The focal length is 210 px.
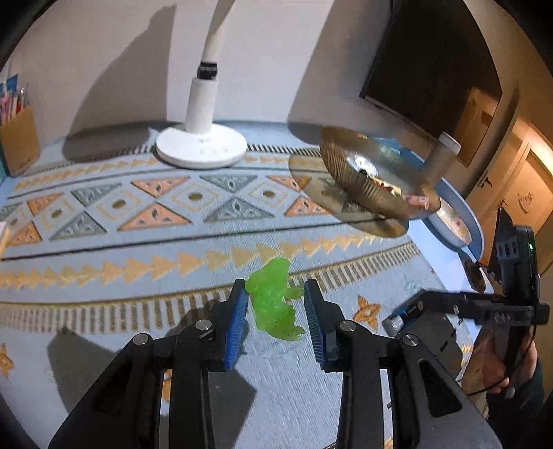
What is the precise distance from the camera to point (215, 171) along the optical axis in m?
0.29

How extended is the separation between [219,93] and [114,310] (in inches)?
16.00

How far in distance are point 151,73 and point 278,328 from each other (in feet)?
1.45

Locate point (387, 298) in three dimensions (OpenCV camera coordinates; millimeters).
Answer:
(135, 80, 218)

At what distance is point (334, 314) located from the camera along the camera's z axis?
0.285ft

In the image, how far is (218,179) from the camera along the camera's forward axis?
0.923 feet

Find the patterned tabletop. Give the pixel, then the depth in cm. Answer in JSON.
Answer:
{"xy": [138, 214], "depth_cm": 20.3}

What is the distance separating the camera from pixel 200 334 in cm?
7.2

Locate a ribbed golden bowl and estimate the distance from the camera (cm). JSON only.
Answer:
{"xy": [366, 180], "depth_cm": 25.5}

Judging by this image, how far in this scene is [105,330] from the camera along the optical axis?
0.382 ft

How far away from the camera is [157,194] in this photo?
23.2 centimetres

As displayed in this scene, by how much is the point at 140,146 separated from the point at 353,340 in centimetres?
39.1

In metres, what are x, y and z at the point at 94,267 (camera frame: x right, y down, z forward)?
(-0.170, 0.035, 0.146)

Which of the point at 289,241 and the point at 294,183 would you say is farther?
the point at 294,183

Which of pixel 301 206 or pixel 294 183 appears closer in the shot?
pixel 301 206

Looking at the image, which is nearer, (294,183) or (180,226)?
(180,226)

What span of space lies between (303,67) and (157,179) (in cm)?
37.2

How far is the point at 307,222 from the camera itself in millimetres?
270

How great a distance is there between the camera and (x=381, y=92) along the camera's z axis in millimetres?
341
